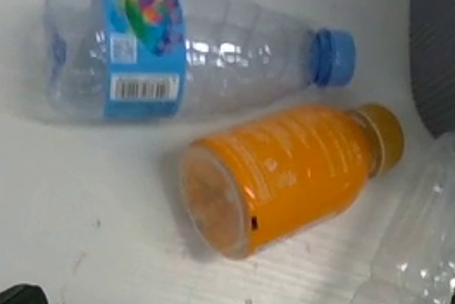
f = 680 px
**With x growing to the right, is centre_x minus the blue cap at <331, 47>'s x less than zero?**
Yes

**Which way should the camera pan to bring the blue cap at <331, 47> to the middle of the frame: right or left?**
Right

